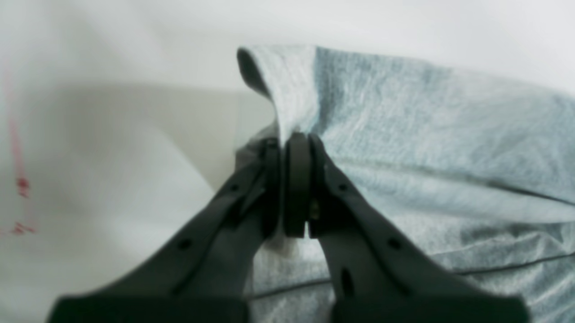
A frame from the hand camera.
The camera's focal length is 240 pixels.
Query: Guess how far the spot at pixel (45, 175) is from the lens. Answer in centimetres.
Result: 20.4 cm
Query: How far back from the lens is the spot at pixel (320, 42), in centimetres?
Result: 21.7 cm
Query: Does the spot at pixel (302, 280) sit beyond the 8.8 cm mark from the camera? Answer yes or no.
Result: yes
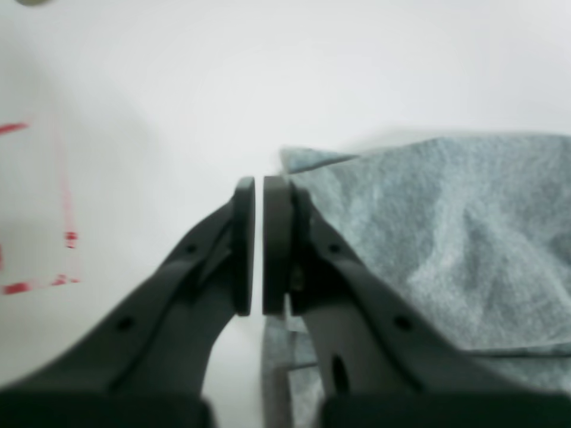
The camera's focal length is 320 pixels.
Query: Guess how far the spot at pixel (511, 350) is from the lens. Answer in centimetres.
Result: 24.0 cm
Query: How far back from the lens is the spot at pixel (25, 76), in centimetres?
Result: 30.7 cm
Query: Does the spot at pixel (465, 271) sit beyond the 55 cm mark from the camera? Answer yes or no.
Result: no
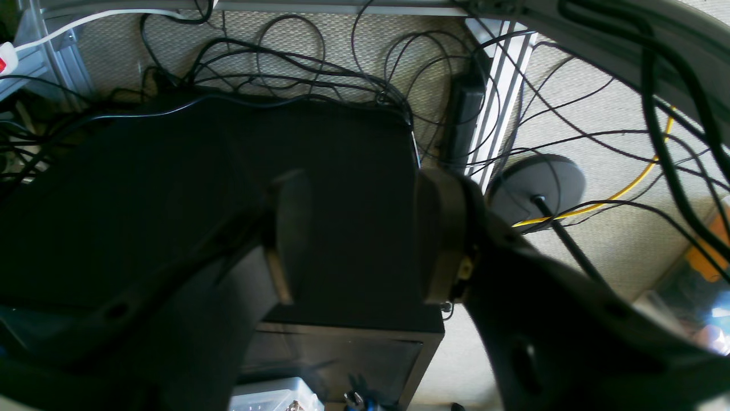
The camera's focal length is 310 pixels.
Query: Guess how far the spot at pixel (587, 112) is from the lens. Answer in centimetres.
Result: 65.9 cm
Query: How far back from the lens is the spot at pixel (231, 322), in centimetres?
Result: 7.9 cm
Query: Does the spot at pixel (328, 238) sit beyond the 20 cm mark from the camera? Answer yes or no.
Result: yes
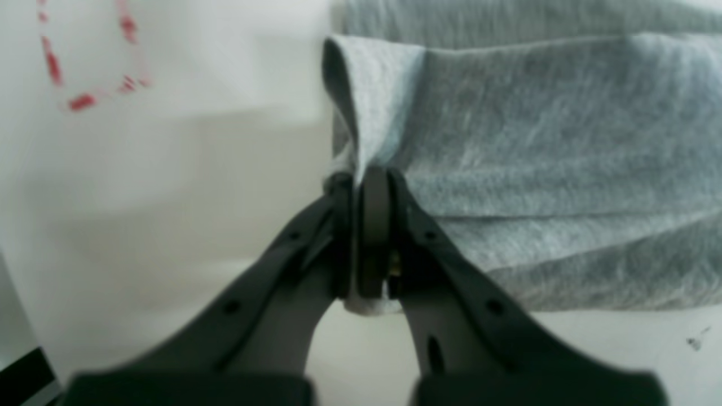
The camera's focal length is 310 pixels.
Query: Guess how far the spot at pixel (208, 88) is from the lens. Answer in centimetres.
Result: 20.3 cm
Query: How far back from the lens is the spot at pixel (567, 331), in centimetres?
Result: 17.9 cm
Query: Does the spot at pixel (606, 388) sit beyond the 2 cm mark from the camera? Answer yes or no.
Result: yes
